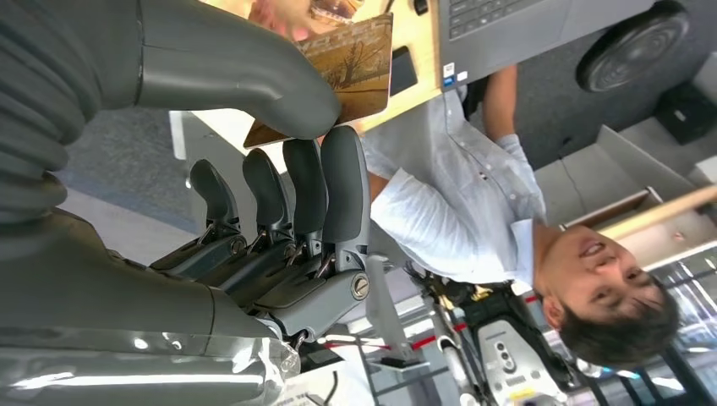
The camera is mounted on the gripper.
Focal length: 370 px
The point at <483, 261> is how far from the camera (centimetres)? 80.9 centimetres.
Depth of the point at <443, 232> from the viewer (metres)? 0.781 metres.
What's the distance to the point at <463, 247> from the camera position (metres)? 0.796 metres.
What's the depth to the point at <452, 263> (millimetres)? 798 millimetres.
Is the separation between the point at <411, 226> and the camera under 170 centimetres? Yes.
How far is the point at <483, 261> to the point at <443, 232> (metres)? 0.121 metres.
